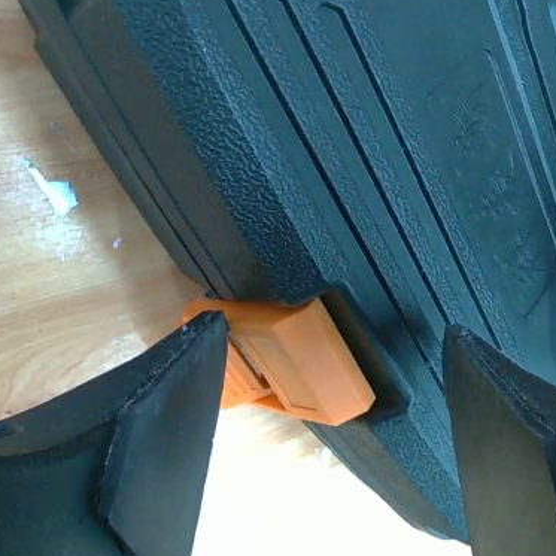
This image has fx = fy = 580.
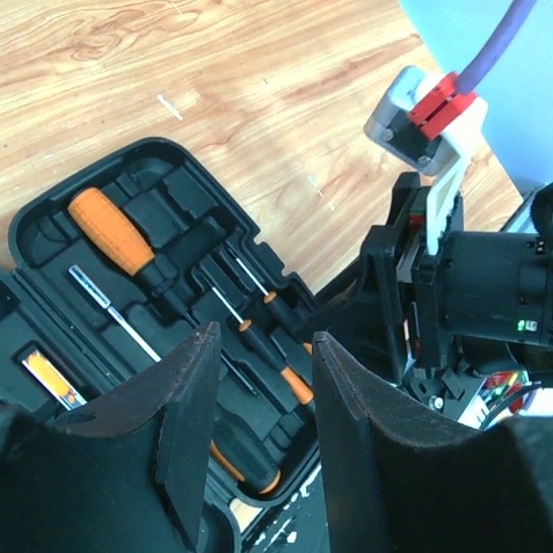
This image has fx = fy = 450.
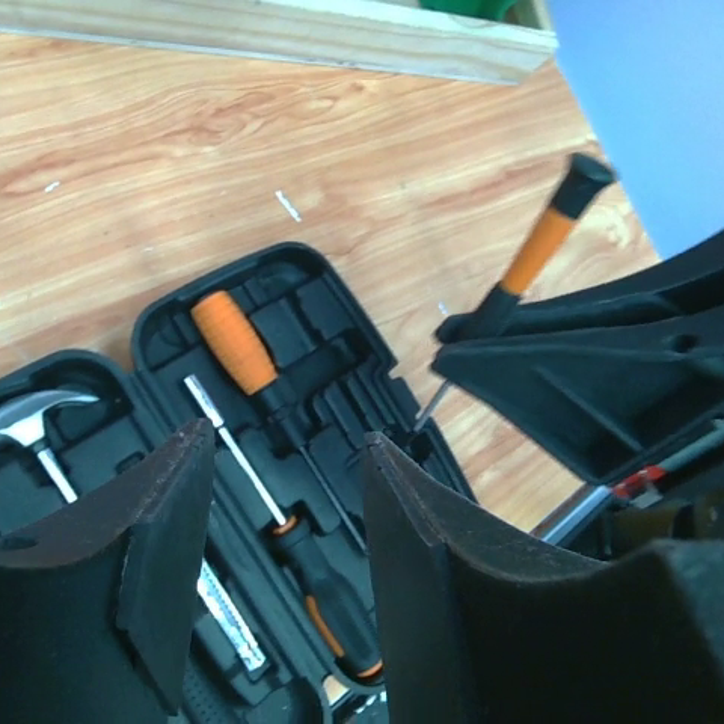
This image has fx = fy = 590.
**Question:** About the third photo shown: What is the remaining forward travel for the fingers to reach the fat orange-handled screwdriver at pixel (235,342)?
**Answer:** About 14.8 centimetres

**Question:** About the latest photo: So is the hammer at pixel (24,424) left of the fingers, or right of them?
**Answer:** Left

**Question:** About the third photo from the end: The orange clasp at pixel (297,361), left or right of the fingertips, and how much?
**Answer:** Left: 0.8 centimetres

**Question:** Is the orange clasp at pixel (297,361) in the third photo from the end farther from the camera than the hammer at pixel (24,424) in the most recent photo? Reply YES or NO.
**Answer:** NO

